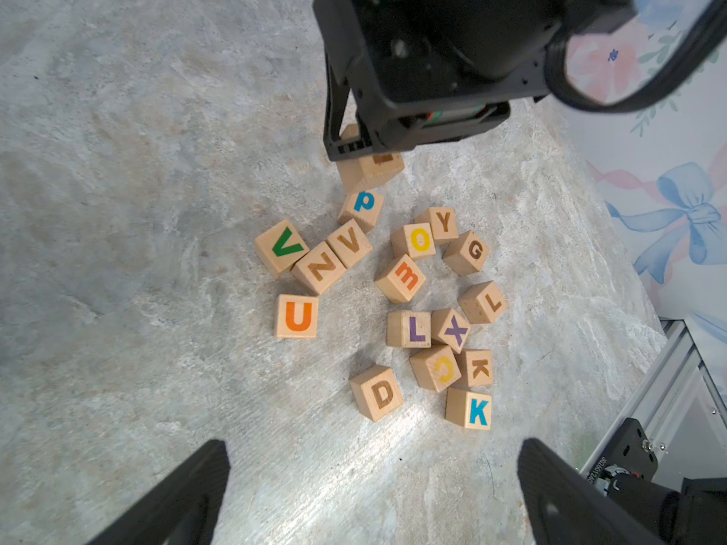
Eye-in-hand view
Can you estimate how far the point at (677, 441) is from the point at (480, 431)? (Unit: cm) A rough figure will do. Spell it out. thirty-five centimetres
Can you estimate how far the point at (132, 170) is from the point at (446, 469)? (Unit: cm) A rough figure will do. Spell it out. thirty-six centimetres
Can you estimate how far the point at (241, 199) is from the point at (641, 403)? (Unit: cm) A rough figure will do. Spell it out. fifty-five centimetres
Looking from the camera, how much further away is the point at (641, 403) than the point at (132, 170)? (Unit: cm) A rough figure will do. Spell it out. seventeen centimetres
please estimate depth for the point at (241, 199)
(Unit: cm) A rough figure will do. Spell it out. twenty-six centimetres
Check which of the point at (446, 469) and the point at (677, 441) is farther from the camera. the point at (677, 441)
